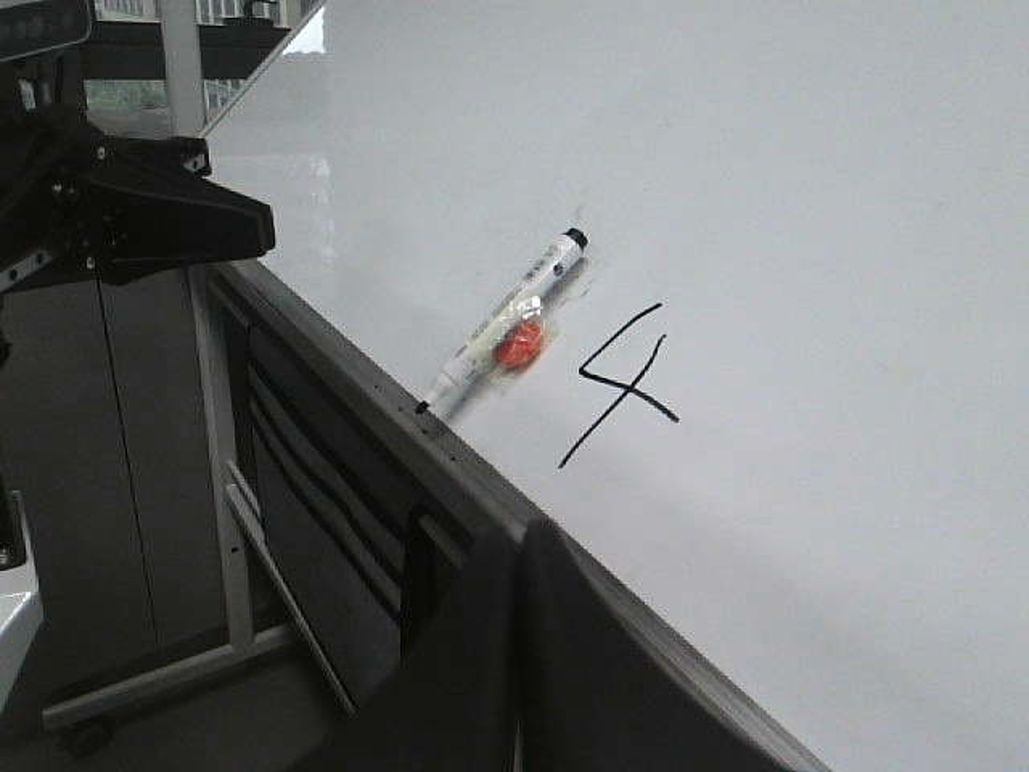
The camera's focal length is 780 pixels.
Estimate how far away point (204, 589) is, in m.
1.261
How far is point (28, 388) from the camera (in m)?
1.001
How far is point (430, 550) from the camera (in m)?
0.517
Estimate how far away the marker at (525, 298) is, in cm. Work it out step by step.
Physical size ≈ 12.2 cm
Edge pixels: (436, 401), (582, 234)
Apparent size = √((582 − 436)² + (401 − 234)²) = 222 px
Distance from the camera = focal length × physical size / apparent size = 780 × 12.2 / 222 = 42.9 cm
